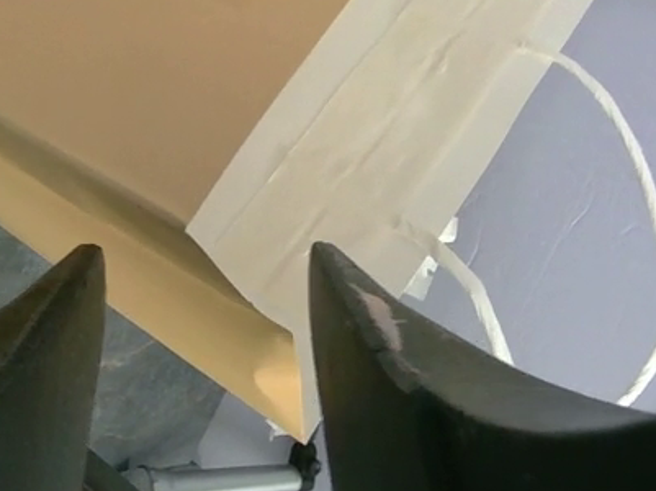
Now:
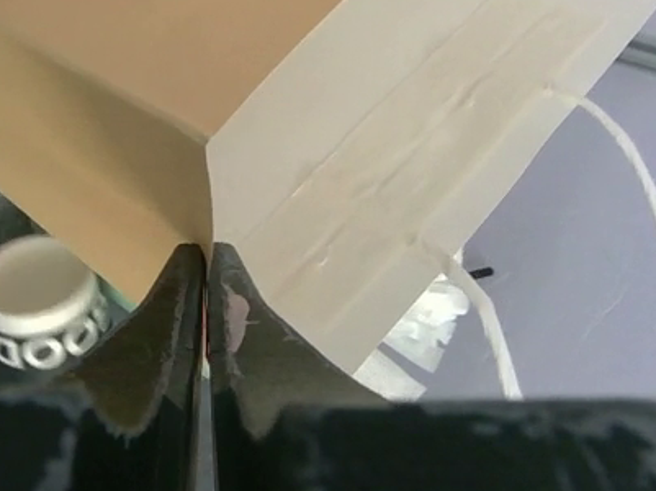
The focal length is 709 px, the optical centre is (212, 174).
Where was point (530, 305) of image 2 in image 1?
[500, 222]
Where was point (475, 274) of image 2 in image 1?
hidden
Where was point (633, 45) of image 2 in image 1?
out of view
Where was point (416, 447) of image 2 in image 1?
on the gripper
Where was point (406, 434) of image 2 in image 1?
on the gripper
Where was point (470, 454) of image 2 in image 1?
on the gripper
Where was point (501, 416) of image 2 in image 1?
on the gripper
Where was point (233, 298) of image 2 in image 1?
on the gripper
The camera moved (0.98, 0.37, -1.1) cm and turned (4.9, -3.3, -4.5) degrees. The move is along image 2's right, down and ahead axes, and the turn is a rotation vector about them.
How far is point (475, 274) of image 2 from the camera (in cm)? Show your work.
In image 1: hidden, so can't triangulate
Depth by eye ≈ 77.7 cm
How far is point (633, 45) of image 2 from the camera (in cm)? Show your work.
In image 1: out of view, so can't triangulate
Depth by eye ≈ 78.8 cm
